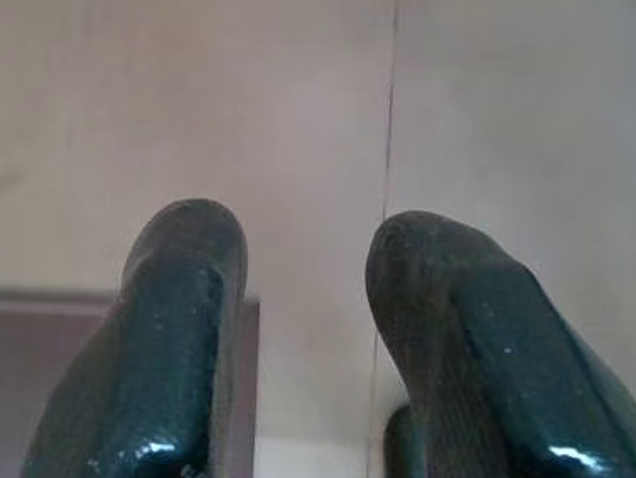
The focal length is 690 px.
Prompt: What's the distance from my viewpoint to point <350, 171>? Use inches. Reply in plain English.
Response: Somewhere near 26.6 inches.

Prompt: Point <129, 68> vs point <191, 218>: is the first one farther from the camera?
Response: Yes

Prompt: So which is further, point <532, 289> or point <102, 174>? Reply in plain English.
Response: Point <102, 174>, by depth.

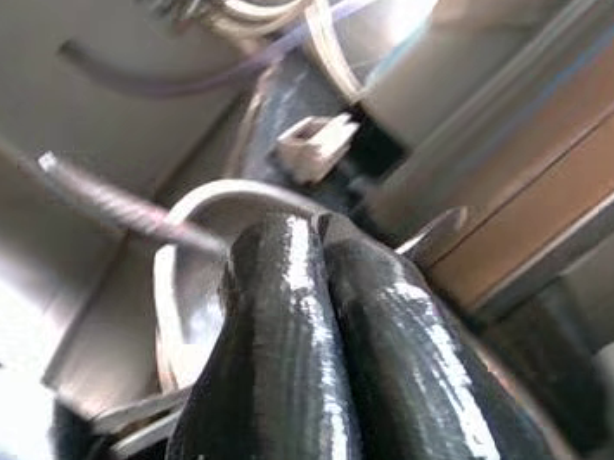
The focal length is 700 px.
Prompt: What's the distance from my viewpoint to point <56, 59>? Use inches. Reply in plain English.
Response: Somewhere near 22.1 inches.

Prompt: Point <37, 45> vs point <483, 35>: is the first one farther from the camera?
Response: Yes

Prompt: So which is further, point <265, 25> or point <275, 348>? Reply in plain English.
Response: Point <265, 25>, by depth.

